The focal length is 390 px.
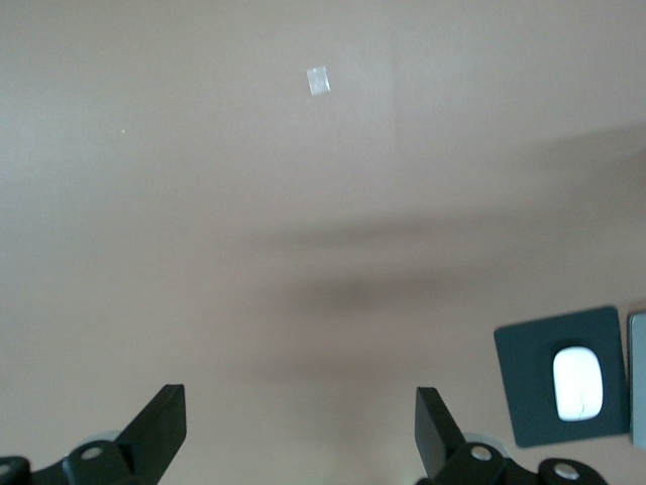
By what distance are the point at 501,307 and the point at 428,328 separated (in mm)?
103

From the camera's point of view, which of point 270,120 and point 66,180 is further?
point 66,180

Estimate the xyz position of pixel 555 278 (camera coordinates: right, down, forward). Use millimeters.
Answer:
(305, 42, 517)

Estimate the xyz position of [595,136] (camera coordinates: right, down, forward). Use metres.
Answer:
(0.324, -0.133, 0.468)

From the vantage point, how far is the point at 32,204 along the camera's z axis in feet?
1.914

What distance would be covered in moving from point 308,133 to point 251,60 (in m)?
0.115

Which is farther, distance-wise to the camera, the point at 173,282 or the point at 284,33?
the point at 173,282

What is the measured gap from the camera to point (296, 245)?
550 millimetres

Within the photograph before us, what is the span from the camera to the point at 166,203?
1.829ft

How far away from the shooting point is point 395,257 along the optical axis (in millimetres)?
537

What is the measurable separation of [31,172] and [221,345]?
37.8 cm

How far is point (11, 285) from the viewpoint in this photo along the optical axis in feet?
2.051

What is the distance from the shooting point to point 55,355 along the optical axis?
651mm

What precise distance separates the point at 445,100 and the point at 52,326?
690 mm

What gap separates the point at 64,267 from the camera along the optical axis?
0.605 metres

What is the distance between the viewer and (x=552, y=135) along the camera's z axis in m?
0.473

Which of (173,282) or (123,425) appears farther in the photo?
(123,425)

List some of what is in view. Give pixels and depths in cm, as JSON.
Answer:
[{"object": "mouse", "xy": [576, 382], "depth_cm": 53.1}]
